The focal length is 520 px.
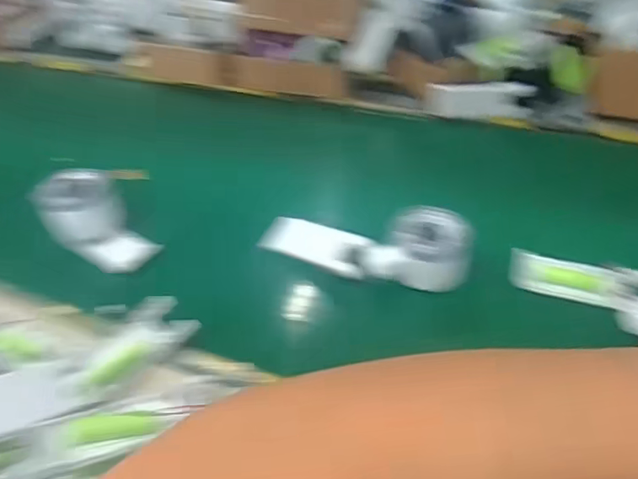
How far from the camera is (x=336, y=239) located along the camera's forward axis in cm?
48.1

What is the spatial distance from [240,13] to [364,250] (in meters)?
0.449

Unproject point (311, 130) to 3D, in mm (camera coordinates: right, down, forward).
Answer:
(-11, -152, 720)

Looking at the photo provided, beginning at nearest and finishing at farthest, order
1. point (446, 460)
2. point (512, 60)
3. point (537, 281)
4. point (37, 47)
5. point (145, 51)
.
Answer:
point (446, 460) < point (537, 281) < point (512, 60) < point (145, 51) < point (37, 47)

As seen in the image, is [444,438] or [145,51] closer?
[444,438]

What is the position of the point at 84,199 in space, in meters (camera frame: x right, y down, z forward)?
(-0.235, -0.040, 0.520)

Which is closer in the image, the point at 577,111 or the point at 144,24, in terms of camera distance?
the point at 577,111

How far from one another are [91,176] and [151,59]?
1.113ft

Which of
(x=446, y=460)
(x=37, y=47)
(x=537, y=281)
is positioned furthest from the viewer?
(x=37, y=47)

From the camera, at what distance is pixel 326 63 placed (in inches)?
26.75

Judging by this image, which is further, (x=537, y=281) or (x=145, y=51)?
(x=145, y=51)

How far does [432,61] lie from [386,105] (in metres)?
0.079

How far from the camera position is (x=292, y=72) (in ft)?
2.287

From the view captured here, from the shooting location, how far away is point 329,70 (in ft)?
2.236

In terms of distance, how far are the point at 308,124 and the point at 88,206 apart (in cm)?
32.0

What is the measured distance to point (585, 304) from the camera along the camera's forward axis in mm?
418

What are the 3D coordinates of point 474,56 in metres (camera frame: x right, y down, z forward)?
(0.188, -0.223, 0.630)

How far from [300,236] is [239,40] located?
381 millimetres

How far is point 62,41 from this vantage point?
0.894 meters

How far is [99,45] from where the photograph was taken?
34.63 inches

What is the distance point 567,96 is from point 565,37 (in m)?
0.074

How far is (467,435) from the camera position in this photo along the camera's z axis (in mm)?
163

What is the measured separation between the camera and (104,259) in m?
0.518
